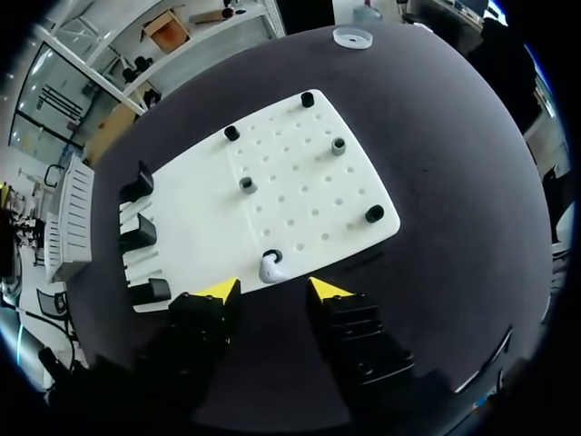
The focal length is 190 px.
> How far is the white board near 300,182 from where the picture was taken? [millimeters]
153 mm
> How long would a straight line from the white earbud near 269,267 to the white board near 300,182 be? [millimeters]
71 mm
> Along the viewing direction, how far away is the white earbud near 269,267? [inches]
5 in
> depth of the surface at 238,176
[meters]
0.17 m
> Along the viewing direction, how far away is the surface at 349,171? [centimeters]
15 cm
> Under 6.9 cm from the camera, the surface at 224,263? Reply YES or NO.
NO
